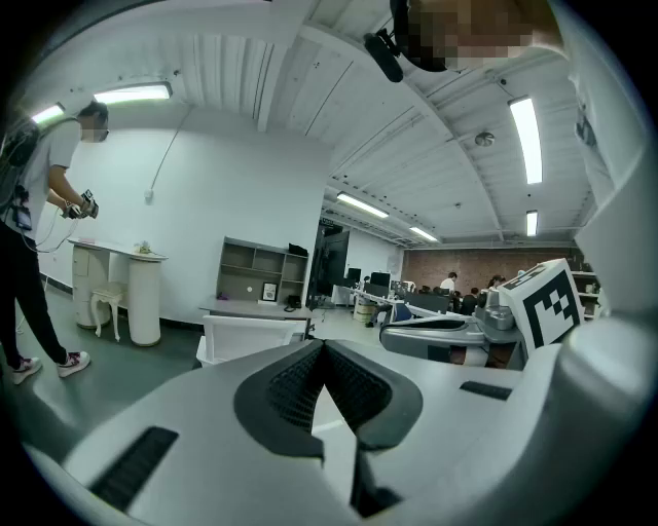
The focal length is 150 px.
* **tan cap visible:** 0
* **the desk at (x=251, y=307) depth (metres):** 1.3
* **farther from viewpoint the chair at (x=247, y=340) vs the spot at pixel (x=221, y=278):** spot at pixel (x=221, y=278)
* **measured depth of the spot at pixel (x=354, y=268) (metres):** 4.3
